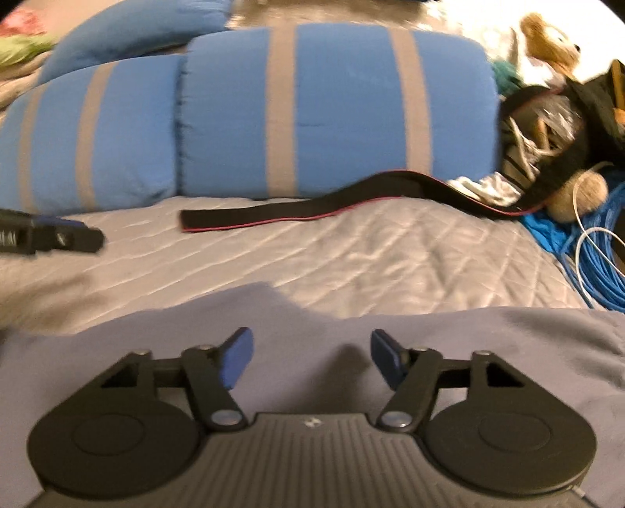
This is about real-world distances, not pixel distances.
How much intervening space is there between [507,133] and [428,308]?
410 mm

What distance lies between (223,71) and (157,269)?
34.4 cm

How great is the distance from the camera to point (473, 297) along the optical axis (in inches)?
9.75

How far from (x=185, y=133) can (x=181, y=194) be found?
0.114 m

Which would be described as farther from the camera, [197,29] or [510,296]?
[197,29]

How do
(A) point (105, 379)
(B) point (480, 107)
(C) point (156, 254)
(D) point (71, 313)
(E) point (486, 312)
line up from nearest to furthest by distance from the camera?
(A) point (105, 379)
(E) point (486, 312)
(D) point (71, 313)
(C) point (156, 254)
(B) point (480, 107)

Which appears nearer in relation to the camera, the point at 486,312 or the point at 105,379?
the point at 105,379

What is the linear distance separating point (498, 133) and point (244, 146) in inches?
17.72

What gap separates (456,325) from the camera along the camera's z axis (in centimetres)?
18.2

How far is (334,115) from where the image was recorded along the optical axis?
0.409 meters

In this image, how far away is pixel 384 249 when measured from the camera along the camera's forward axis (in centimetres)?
32.7

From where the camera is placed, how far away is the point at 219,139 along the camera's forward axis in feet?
1.399

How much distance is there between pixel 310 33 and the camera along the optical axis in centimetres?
38.4

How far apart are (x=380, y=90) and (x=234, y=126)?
0.791 ft

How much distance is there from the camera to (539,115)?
352mm

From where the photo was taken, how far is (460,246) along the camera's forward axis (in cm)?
32.1

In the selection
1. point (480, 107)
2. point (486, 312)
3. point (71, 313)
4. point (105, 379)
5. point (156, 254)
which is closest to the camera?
point (105, 379)

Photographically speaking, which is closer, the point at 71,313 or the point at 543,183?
the point at 71,313

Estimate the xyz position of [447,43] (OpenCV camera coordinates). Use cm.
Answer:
(25.1, -40.6, 37.4)

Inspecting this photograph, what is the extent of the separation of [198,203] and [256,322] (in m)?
0.316

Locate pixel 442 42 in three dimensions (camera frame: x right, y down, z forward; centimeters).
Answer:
(24.2, -40.8, 37.4)

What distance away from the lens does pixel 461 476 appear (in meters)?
0.035

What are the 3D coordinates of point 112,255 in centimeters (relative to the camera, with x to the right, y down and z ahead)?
(-26.1, -1.2, 31.7)
